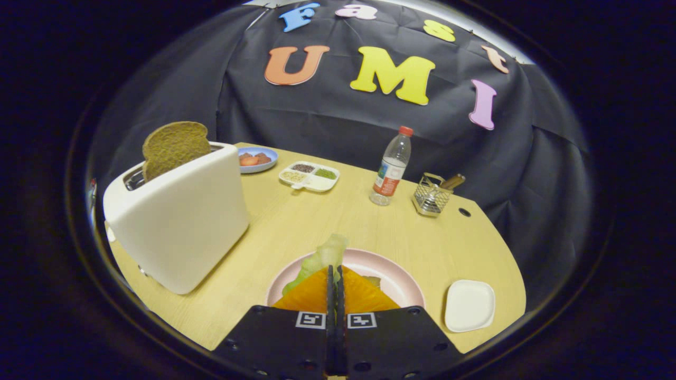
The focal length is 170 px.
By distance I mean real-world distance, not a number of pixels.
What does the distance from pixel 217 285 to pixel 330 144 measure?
0.743m

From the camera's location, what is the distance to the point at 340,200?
0.430 m

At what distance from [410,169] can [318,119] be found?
504 millimetres

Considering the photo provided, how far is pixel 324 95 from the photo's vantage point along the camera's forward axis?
65.2 centimetres

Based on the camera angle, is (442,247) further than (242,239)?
Yes

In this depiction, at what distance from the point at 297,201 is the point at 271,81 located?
29.36 inches

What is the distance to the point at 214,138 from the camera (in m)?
0.696

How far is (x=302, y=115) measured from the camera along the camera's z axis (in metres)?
0.704

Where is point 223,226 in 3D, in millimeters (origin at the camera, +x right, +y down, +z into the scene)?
(-167, 53, 190)

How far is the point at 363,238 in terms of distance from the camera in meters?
0.316

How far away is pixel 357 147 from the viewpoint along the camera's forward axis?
750 mm

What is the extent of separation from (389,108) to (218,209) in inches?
29.58

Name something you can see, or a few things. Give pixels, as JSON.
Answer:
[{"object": "leafy greens", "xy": [322, 258]}]

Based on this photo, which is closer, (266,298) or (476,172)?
(266,298)

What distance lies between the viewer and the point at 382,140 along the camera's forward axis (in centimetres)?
71.7

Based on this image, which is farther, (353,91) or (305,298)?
(353,91)

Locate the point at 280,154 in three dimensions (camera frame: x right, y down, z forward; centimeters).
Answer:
(-25.3, -18.1, 64.4)

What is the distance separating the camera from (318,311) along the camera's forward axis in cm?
7.3
